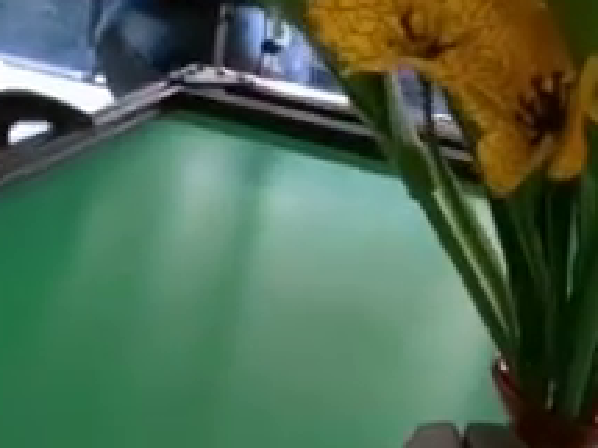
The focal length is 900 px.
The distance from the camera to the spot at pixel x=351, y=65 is 138 mm.
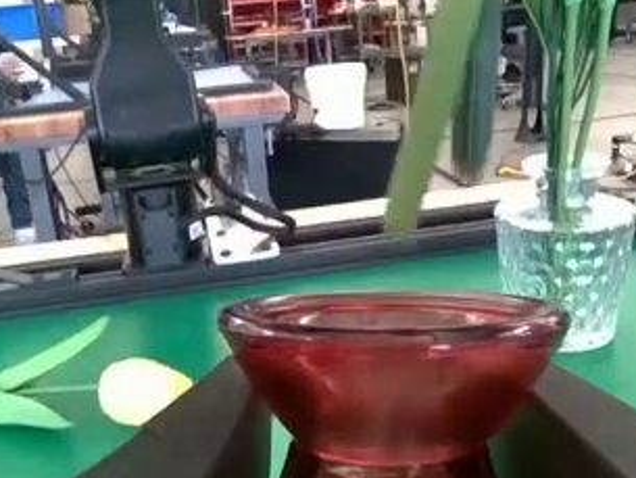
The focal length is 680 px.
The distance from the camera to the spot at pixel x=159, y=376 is 333 mm.
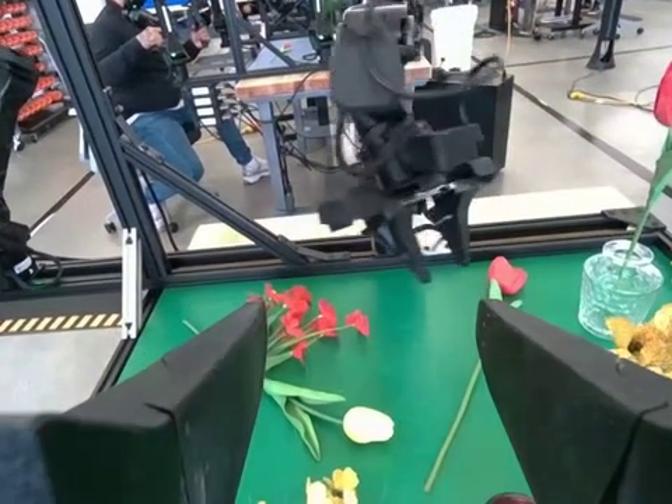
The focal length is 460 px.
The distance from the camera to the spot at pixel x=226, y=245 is 763 mm.
